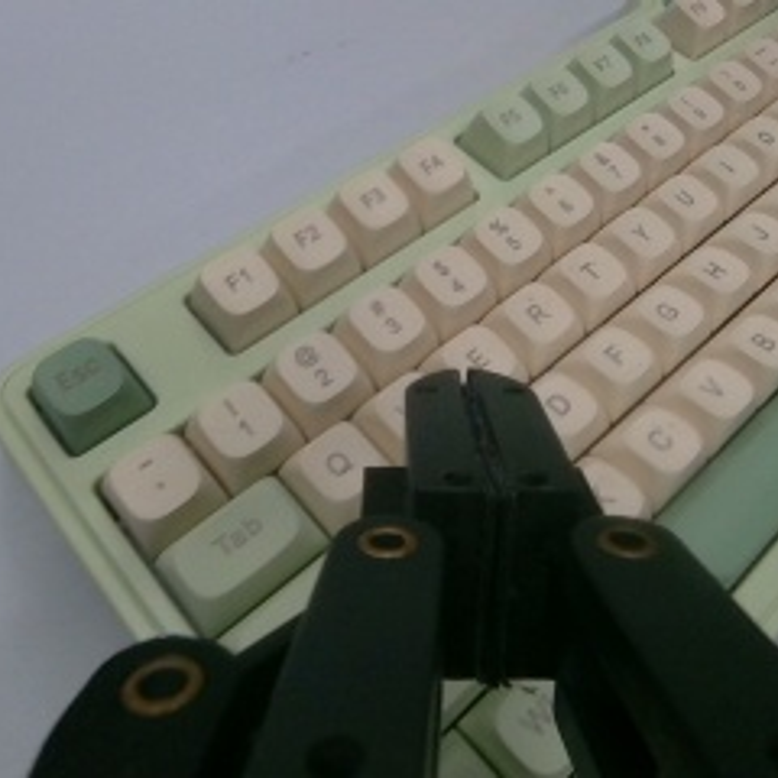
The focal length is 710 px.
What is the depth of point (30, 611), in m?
0.150
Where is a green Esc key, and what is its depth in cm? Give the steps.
Position in the image: (89, 397)
Endpoints: (60, 351), (112, 430)
Span in the image = √((112 − 60)² + (430 − 351)²) = 95 px
Real span ≈ 1.8 cm
Distance = focal length × real span ÷ span in the image = 710 × 1.8 ÷ 95 = 13.5 cm
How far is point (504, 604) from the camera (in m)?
0.074
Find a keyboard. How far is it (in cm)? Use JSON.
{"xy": [730, 231], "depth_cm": 17.5}
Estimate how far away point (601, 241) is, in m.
0.170
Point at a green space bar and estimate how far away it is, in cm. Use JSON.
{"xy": [730, 510], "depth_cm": 13.4}
